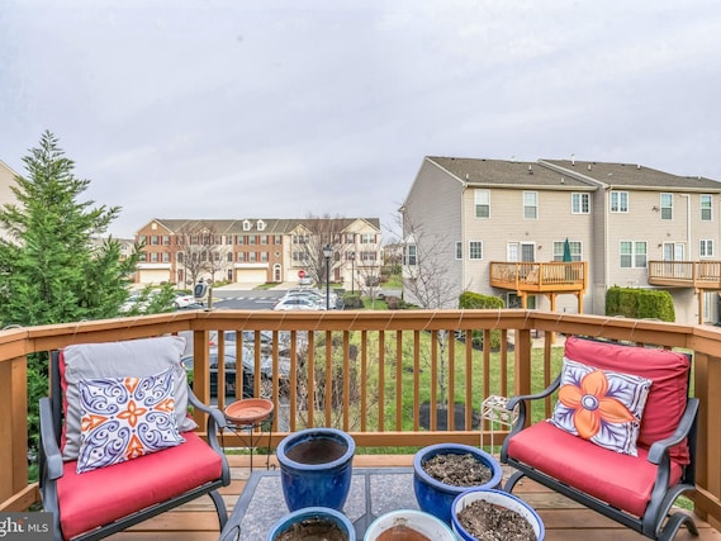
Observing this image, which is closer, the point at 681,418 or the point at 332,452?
the point at 332,452

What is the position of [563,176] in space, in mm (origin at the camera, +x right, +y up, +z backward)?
(8577, 3962, -14714)

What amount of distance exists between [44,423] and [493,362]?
8.29 meters

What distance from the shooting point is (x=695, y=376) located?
190 cm

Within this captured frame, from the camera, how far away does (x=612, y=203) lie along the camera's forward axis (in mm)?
13648

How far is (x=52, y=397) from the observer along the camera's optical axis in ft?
5.68

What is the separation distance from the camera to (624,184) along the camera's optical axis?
13695 millimetres

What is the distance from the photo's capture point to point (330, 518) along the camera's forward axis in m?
0.93

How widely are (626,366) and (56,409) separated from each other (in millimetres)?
2854

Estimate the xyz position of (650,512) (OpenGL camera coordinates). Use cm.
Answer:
(116, -97, -138)

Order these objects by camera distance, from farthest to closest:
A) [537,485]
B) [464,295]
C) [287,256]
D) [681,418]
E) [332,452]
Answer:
[287,256] > [464,295] > [537,485] > [681,418] > [332,452]

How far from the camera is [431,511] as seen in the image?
3.38ft

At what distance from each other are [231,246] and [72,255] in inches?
1215

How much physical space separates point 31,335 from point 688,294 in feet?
61.1

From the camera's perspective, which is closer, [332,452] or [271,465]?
[332,452]

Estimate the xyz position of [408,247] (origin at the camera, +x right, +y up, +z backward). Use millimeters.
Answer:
(2040, 960, -14857)

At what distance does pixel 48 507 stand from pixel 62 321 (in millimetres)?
3032

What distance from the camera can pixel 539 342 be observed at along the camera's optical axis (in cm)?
1056

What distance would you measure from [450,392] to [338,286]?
25845mm

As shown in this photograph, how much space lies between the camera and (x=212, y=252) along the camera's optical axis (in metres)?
24.9

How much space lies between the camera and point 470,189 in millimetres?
13274

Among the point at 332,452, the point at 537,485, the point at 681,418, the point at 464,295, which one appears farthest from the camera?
the point at 464,295

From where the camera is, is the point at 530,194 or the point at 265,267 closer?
the point at 530,194
